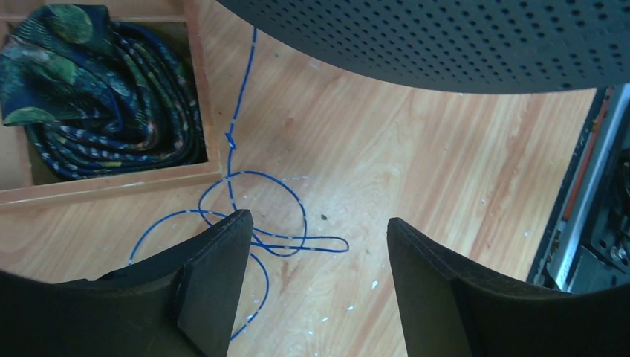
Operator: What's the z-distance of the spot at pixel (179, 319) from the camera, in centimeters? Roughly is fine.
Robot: 8 centimeters
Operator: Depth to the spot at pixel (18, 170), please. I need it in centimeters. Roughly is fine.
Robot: 19 centimeters
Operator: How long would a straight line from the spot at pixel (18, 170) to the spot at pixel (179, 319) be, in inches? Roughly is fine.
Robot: 7 inches
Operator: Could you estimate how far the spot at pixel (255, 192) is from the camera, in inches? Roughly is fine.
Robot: 9 inches
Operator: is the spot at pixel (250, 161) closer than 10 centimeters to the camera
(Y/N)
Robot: N
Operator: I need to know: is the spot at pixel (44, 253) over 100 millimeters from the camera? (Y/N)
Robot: Y
